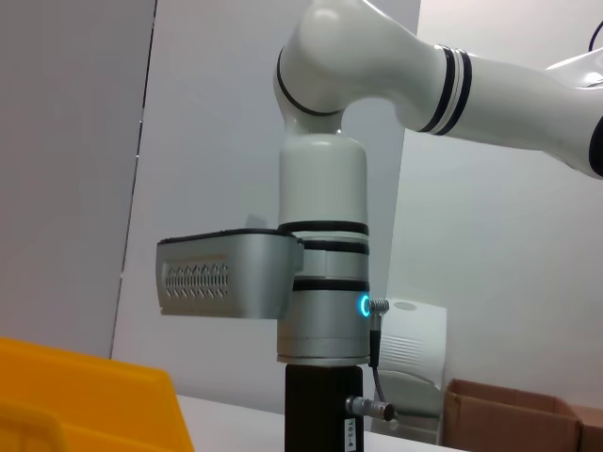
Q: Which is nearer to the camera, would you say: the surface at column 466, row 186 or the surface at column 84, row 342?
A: the surface at column 84, row 342
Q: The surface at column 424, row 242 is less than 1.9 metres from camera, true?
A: no
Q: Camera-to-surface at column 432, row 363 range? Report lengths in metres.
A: 2.52 metres
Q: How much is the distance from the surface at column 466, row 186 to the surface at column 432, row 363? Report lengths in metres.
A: 0.78 metres
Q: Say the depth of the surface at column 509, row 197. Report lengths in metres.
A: 2.38 metres
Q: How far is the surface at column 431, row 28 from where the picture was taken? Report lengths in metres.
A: 2.34 metres
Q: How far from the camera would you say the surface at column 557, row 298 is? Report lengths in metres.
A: 2.39 metres
